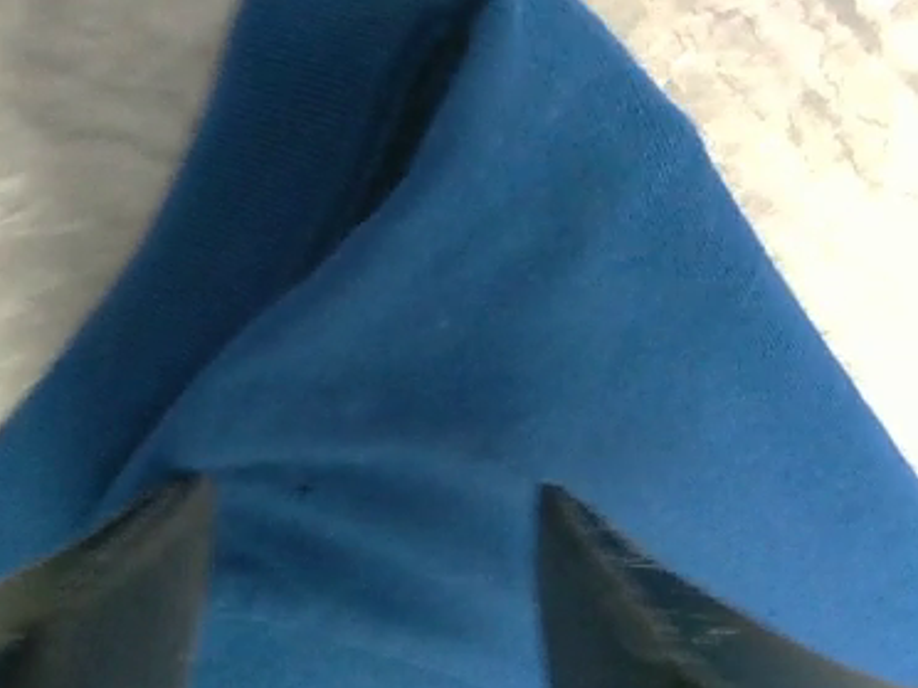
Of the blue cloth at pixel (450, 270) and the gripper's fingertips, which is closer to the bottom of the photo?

The gripper's fingertips are closer to the bottom edge than the blue cloth at pixel (450, 270).

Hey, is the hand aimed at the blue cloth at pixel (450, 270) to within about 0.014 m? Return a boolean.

False

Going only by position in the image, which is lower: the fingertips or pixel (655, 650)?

Pixel (655, 650) is lower in the image.

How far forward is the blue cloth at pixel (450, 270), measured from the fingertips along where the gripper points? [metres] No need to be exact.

The blue cloth at pixel (450, 270) is 0.02 m ahead.

